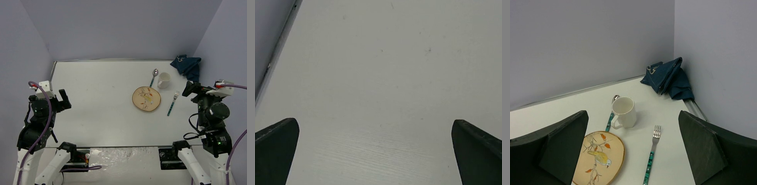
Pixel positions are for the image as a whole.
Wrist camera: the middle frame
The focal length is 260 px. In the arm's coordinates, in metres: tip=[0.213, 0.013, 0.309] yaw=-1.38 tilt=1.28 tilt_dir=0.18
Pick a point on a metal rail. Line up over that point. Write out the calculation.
Metal rail: at (281, 43)
Going straight down, the gripper lands at: (375, 174)
Error right in the image: about -0.192 m
Error up in the image: about 0.251 m
Image right, in the arm's axes = (cos(yaw), sin(yaw)) = (cos(-1.38), sin(-1.38)) = (0.190, -0.982)
Image up, in the arm's axes = (-sin(yaw), cos(yaw)) = (0.982, 0.190)
Move = error right * image right + error up * image up = -0.192 * (0.190, -0.982) + 0.251 * (0.982, 0.190) = (0.210, 0.236) m
Goal = tip + move = (0.213, 0.013) + (0.210, 0.236) = (0.423, 0.249) m
Distance to move = sqrt(0.210^2 + 0.236^2) = 0.316 m
Lined up to begin with (within 0.02 m)? 0.316 >= 0.02, so no
